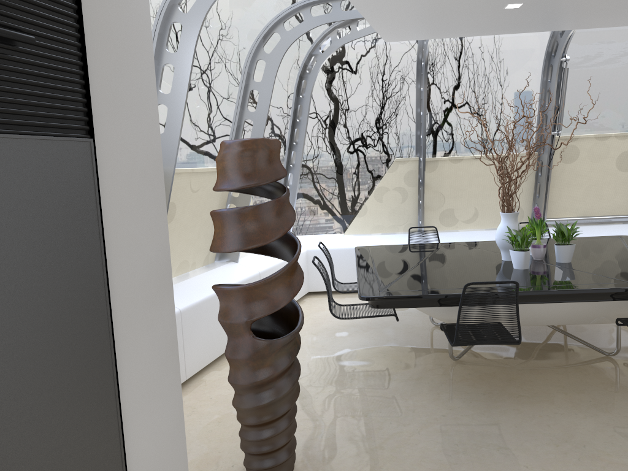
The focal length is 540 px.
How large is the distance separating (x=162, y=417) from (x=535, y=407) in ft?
8.35

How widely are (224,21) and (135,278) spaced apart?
3215 millimetres

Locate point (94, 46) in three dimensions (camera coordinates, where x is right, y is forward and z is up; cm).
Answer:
(-78, 192, 67)

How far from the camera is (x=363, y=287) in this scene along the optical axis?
13.4 ft

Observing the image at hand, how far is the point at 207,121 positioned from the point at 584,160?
491 cm

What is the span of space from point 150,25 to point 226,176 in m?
0.78

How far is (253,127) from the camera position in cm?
551

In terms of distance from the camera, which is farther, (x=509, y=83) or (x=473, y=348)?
(x=509, y=83)

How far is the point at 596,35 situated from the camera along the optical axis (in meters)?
6.37

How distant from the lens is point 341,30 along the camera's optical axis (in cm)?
618

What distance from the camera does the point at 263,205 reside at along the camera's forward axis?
2.68 meters

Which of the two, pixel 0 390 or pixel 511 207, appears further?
pixel 511 207

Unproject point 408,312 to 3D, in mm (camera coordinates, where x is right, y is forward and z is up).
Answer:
(1072, 6152, -871)

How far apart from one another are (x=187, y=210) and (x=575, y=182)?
16.8 ft

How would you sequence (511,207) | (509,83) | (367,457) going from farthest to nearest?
(509,83) → (511,207) → (367,457)

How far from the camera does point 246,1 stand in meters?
4.63

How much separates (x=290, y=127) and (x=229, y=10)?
2.50m

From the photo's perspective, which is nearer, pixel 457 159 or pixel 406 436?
pixel 406 436

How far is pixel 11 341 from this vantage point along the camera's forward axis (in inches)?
61.5

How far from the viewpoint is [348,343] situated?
5.17 m

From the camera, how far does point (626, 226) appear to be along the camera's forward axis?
7.09m

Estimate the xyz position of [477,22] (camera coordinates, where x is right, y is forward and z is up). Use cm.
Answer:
(148, 494, 193)

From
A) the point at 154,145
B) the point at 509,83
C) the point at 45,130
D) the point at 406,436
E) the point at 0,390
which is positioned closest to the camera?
the point at 0,390
